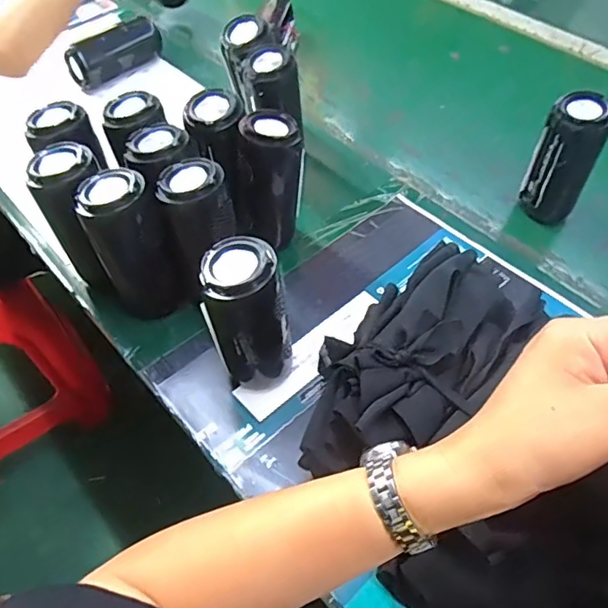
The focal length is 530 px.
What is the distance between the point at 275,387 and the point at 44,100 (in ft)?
1.806

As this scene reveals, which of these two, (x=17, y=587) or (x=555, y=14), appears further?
(x=555, y=14)

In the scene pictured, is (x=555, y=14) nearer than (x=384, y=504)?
No

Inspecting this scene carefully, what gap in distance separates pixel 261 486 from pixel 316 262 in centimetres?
25.5

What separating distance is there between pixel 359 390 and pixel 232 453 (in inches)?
5.29

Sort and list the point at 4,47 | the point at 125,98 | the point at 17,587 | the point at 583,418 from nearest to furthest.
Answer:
1. the point at 583,418
2. the point at 125,98
3. the point at 4,47
4. the point at 17,587

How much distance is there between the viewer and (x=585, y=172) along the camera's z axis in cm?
57.2

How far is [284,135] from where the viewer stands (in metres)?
0.513

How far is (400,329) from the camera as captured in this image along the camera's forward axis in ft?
1.374

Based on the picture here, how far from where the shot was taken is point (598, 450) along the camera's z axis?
22.9cm

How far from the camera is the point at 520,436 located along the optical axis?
0.241 meters

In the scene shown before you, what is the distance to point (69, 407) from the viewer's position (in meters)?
1.098

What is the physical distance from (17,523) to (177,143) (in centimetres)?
107.3

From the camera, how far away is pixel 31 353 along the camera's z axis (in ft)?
3.341

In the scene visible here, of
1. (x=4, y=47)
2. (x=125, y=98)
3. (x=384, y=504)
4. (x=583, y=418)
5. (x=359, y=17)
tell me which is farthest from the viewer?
(x=359, y=17)

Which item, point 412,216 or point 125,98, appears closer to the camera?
point 125,98

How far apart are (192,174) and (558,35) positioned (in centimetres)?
78.1

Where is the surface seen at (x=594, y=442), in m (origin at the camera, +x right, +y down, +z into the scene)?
(0.126, 0.060, 0.230)

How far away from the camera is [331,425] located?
414 mm

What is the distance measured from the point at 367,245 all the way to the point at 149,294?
0.826ft

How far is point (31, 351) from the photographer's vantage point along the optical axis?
1.014m

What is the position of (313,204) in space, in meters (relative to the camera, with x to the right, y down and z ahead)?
(0.011, -0.120, 0.641)

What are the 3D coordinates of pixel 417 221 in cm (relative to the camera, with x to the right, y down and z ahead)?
(13.5, -9.8, 63.2)
